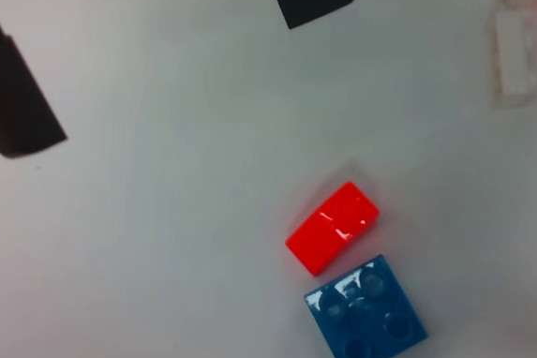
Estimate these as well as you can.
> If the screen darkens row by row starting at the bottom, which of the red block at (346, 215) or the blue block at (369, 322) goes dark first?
the blue block
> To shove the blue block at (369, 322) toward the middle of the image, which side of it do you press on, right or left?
right
